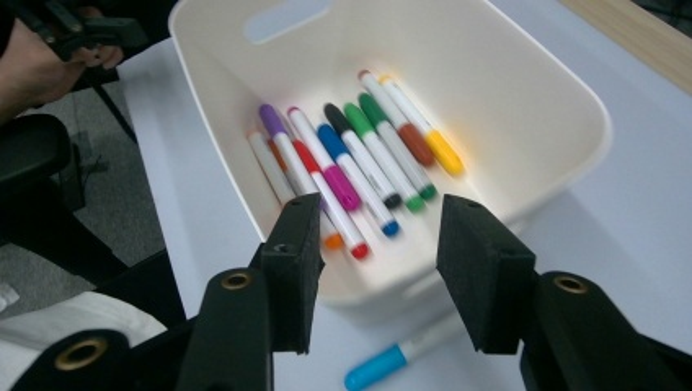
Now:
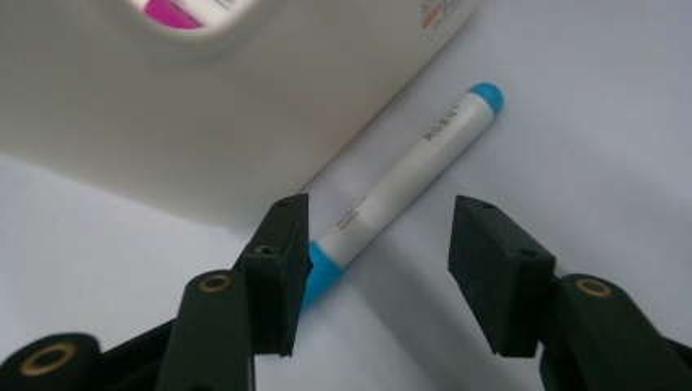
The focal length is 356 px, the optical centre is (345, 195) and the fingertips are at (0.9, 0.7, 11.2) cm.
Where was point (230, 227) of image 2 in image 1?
[353, 323]
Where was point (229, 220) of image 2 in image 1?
[351, 315]
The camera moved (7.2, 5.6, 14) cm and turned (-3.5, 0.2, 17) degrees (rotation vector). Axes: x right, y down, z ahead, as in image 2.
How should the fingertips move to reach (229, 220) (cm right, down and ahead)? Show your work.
Same point in image 1: (351, 315)
Lens distortion: small
With the camera's turn undone = (351, 315) rotated by (3.5, -0.2, -17) degrees = (381, 285)
Disparity in x = 381 − 229 = 152 px
Pixels from centre = 381 − 345 = 36 px
Depth = (focal length × move right − pixels from centre × move ahead) / disparity = (356 × 7.2 − 36 × 14) / 152 = (2563.2 − 504) / 152 = 2059.2 / 152 = 13.5 cm
Right of the camera = (x − centre x) × depth / focal length = (229 − 345) × 13.5 / 356 = -4.4 cm
Down from the camera = (y − centre y) × depth / focal length = (220 − 195) × 13.5 / 356 = 0.9 cm
From the fingertips = (right, down, depth) − fingertips = (-4.4, 0.9, 13.5) − (0.9, 0.7, 11.2) = (-5.3, 0.2, 2.3) cm
Between the fingers? no
